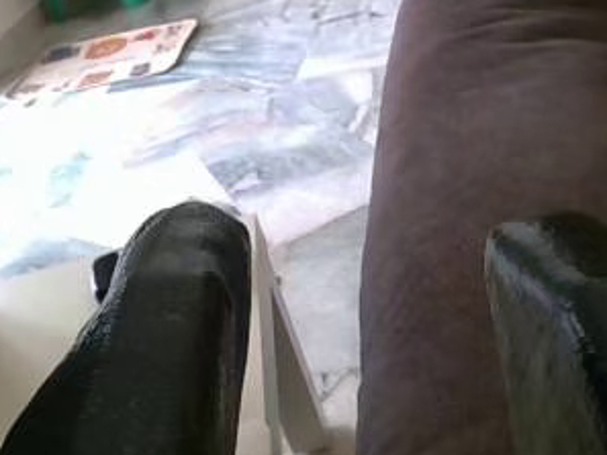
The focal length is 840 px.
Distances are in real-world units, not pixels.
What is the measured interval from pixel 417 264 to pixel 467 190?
5.8 centimetres

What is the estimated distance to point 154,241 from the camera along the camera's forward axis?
0.09 m

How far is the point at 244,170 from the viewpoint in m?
1.66

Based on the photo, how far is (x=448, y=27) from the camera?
2.095 feet

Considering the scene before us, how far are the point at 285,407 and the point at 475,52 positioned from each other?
1.864 feet

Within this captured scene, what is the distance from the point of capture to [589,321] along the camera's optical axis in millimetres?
70

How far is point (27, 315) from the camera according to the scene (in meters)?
0.87

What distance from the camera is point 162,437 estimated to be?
0.06 metres

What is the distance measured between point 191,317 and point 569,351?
0.107 feet

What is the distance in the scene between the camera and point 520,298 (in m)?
0.09

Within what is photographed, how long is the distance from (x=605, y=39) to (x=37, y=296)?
0.62m

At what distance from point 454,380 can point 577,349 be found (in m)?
0.27

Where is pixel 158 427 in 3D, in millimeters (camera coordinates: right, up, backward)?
(-11, -15, -62)

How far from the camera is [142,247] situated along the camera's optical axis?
86mm

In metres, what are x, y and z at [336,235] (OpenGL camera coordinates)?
(0.057, -0.011, -1.418)

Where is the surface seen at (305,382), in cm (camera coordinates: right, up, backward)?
(0.3, -18.3, -99.6)

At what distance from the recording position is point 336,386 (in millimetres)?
1151
